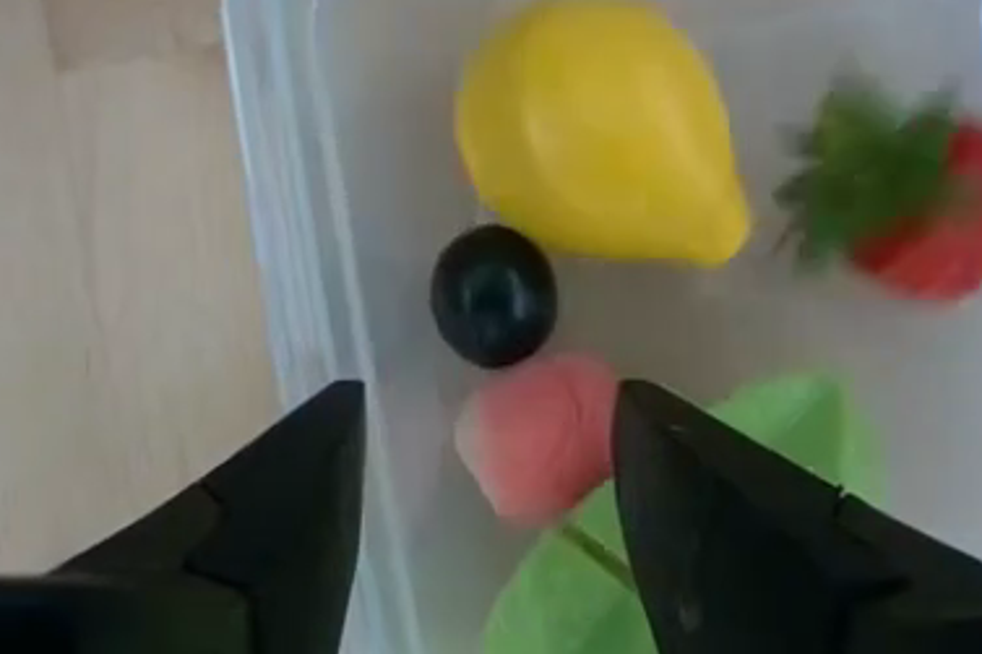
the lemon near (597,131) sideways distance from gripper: right 21 mm
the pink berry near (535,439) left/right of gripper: right
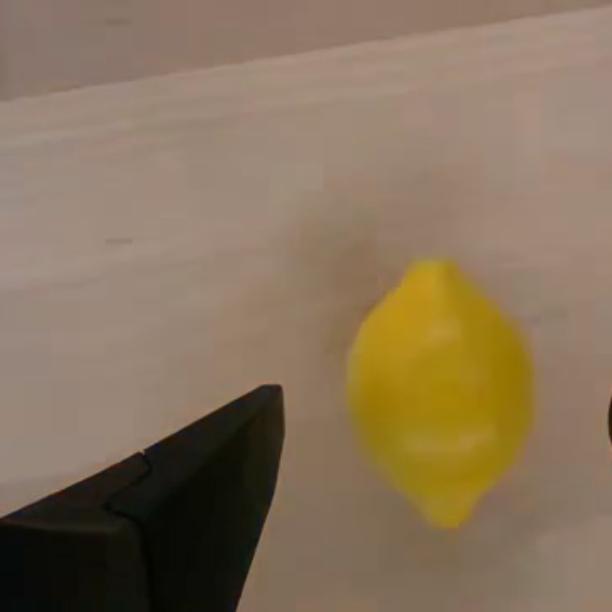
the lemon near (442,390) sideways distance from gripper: right 3 mm
